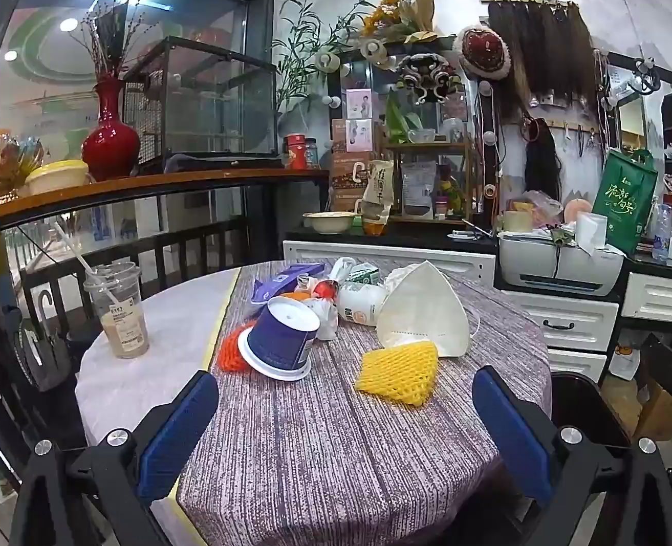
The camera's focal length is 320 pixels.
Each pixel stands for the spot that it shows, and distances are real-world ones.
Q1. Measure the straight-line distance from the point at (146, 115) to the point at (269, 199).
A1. Roughly 86.8 cm.

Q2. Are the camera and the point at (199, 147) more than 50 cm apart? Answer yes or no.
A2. Yes

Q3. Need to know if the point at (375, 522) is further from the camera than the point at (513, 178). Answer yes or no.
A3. No

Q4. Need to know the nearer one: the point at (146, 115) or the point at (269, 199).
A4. That's the point at (146, 115).

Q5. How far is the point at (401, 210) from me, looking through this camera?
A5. It's 122.4 cm away.

